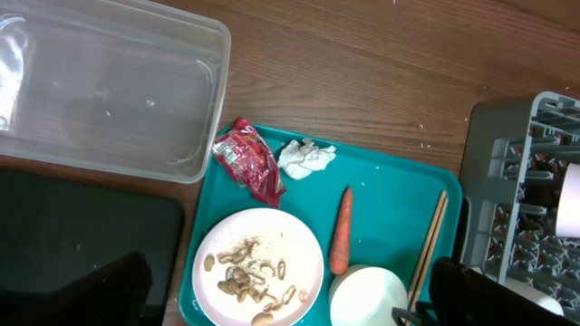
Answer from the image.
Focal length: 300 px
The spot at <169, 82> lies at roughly 41.1 centimetres from the camera.
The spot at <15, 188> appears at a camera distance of 37.4 centimetres.
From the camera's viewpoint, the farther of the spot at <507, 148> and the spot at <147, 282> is the spot at <507, 148>.
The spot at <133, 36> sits 39.8 centimetres from the camera.
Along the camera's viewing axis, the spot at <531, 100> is 41.3 centimetres out.
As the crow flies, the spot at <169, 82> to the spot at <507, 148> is 50.0 centimetres.
